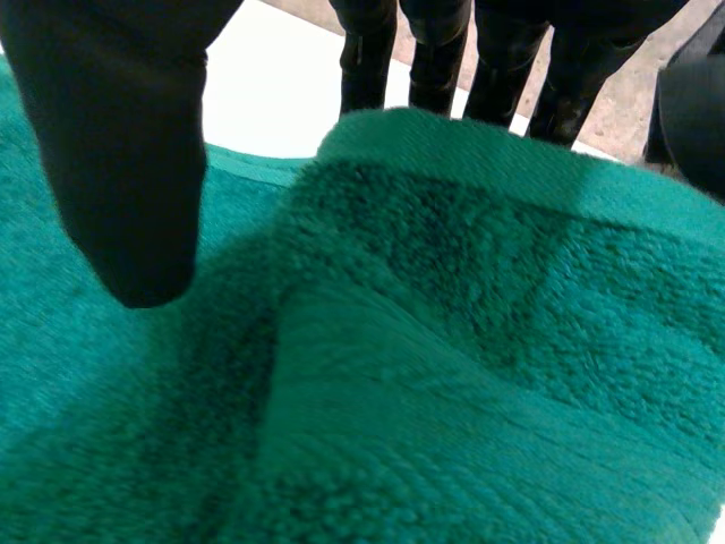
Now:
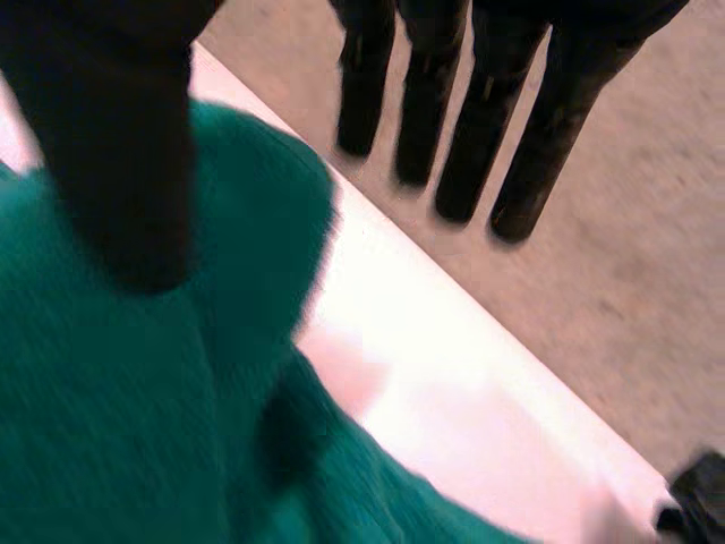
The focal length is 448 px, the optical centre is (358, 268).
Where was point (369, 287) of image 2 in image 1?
[309, 69]
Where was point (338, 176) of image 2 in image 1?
[263, 5]
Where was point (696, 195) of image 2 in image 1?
out of view
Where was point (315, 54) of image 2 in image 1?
out of view
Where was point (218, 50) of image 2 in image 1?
out of view
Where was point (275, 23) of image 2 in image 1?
out of view
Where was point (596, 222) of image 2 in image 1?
out of view
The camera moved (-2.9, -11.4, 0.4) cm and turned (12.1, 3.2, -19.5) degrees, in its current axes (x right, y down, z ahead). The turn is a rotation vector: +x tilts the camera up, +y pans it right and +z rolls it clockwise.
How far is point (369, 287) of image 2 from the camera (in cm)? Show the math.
In image 1: (309, 69)
Lens distortion: small
Corrected for the turn = (309, 69) rotated by (-12.1, -3.2, 19.5) degrees = (338, 163)
Parallax in y = 163 − 287 = -124 px
Pixels from centre = 163 − 268 = -105 px
Depth = (focal length × move down − pixels from centre × move ahead) ÷ parallax = (448 × (-11.4) − (-105) × 0.4) ÷ (-124) = (-5107.2 − (-42)) ÷ (-124) = -5065.2 ÷ (-124) = 40.8 cm
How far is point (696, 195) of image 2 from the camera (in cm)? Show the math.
In image 1: out of view, so can't triangulate
Estimated depth ≈ 48.9 cm
